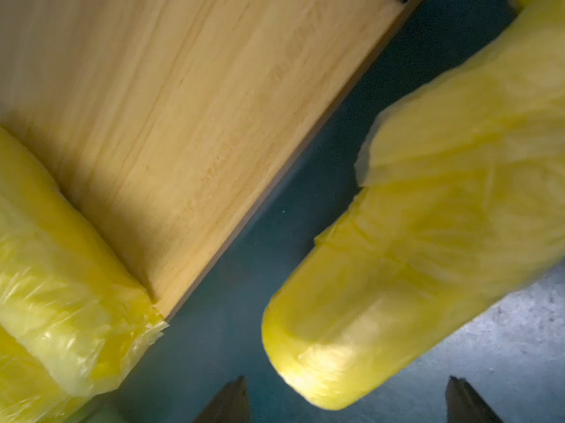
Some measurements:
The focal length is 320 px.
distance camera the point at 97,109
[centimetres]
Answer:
17.6
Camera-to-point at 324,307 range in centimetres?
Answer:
9.5
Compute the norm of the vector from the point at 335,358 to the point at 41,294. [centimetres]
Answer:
12.5
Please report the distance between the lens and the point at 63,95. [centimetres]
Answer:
18.4
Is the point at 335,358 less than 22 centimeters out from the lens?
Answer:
yes
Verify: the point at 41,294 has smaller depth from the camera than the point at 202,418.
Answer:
no
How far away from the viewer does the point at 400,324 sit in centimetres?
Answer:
8.3
